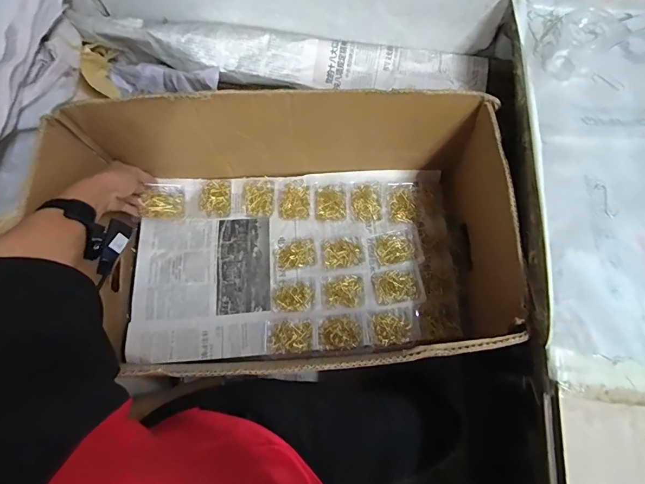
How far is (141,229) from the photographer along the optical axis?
65.6 cm

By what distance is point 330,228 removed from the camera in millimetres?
674

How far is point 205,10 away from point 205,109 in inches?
7.46

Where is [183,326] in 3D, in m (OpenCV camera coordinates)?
(-0.227, 0.138, 0.612)

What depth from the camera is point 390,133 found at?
57.9 cm

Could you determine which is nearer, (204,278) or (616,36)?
(616,36)

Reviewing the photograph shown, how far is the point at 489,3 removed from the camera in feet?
1.648

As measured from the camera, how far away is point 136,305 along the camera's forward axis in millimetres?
615

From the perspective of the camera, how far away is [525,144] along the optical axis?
447 mm

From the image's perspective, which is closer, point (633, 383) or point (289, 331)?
point (633, 383)

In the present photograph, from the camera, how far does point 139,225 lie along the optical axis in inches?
25.78

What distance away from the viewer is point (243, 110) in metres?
0.514

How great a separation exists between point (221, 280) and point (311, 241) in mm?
171

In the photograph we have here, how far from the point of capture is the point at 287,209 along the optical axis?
26.61 inches

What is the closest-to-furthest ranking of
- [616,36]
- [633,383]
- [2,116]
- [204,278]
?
1. [633,383]
2. [2,116]
3. [616,36]
4. [204,278]

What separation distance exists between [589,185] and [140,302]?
26.18 inches

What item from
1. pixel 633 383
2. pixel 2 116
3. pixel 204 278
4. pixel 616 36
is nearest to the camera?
pixel 633 383

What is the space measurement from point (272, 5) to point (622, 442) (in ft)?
2.243

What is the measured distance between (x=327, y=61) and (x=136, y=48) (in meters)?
0.292

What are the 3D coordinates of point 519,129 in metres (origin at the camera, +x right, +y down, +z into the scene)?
(0.257, -0.146, 0.465)

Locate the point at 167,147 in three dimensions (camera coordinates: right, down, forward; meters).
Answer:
(-0.246, -0.150, 0.598)

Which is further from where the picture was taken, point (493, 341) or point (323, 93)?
point (323, 93)

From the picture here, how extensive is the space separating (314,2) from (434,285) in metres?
0.479
